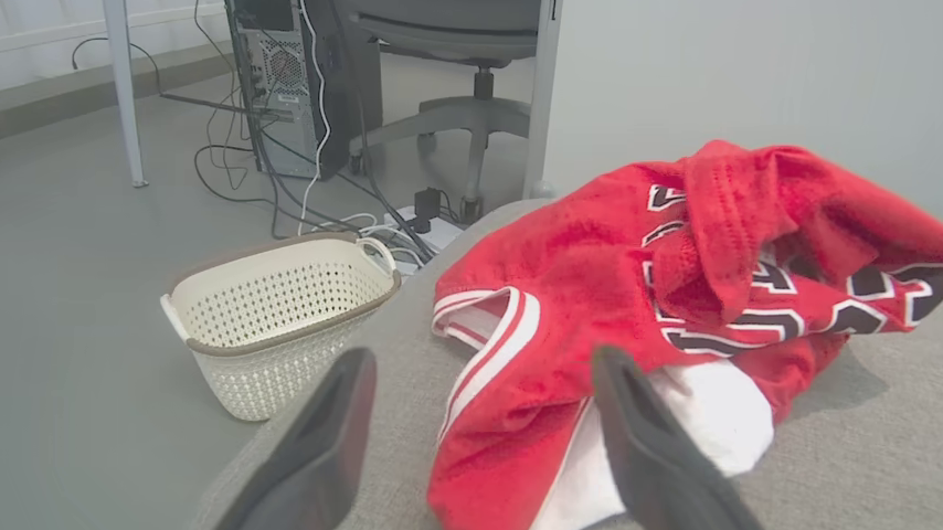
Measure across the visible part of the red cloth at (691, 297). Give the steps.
Real size ≈ 20.6 cm
Opposite edges: (446, 420), (895, 196)
Size in pixels = √((895 − 446)² + (420 − 196)²) = 502 px
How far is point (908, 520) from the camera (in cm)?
22.4
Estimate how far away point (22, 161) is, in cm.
177.8
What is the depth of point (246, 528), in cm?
7.0
